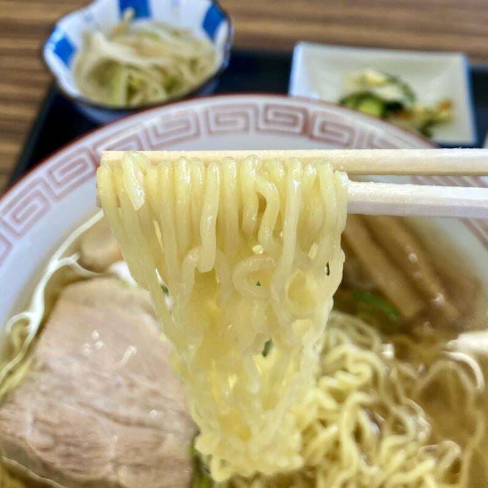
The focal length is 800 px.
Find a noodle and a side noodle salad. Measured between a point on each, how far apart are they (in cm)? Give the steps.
Noodle: at (236, 289), depth ≈ 28.2 cm
Side noodle salad: at (142, 63), depth ≈ 44.7 cm
Difference in the image plane ≈ 12.9 cm
Depth difference = 44.7 - 28.2 = 16.5 cm
Distance = √(difference in the image plane² + depth difference²) = √(12.9² + 16.5²) = 20.9 cm
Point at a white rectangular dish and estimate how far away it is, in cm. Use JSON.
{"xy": [402, 64], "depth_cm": 46.7}
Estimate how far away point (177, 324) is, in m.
0.292
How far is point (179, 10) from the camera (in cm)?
45.8
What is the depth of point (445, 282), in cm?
36.4
